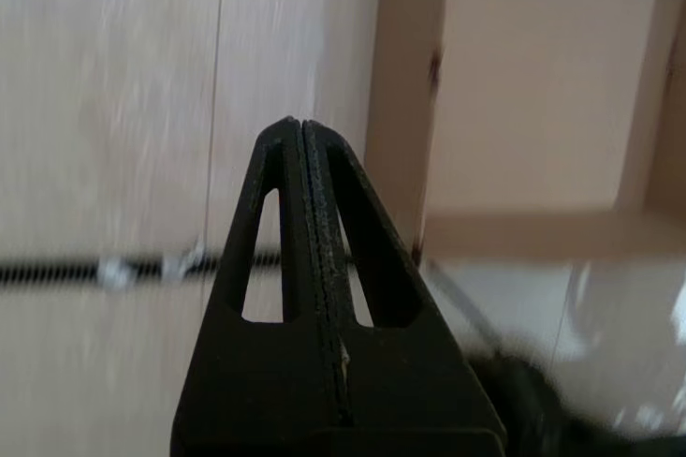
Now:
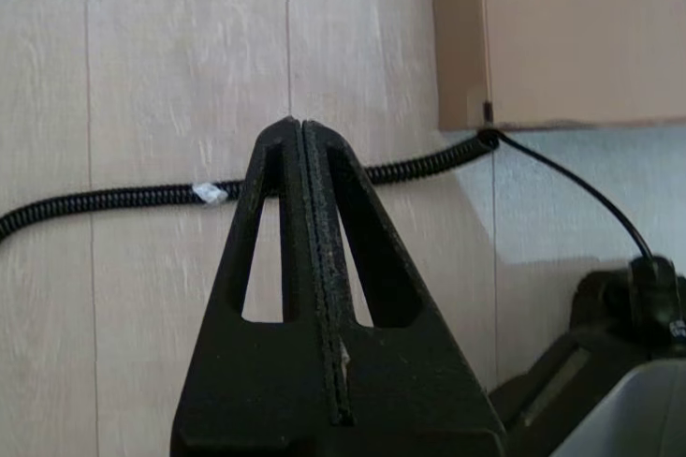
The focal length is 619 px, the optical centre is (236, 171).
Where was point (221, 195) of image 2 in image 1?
[129, 272]
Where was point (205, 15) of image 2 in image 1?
[120, 72]
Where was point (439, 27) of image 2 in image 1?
[376, 113]
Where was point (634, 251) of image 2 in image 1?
[519, 325]
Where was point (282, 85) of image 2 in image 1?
[202, 159]
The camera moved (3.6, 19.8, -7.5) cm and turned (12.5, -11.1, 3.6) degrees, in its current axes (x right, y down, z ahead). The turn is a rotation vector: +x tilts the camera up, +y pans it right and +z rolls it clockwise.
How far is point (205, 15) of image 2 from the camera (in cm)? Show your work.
Same point in image 1: (120, 72)
Lens distortion: small
Corrected for the turn = (120, 72) rotated by (-12.5, 11.1, -3.6) degrees = (241, 212)
Shift in y = 212 - 15 = 197 px
Pixels from centre = 212 - 171 = 41 px
Depth = (focal length * move down - pixels from centre * move ahead) / shift = (619 * 19.8 - 41 * (-7.5)) / 197 = (12256.2 - (-307.5)) / 197 = 12563.7 / 197 = 63.8 cm
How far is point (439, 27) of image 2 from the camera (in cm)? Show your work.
Same point in image 1: (376, 113)
Lens distortion: small
Corrected for the turn = (376, 113) rotated by (-12.5, 11.1, -3.6) degrees = (510, 236)
Shift in y = 236 - 27 = 209 px
Pixels from centre = 236 - 171 = 65 px
Depth = (focal length * move down - pixels from centre * move ahead) / shift = (619 * 19.8 - 65 * (-7.5)) / 209 = (12256.2 - (-487.5)) / 209 = 12743.7 / 209 = 61.0 cm
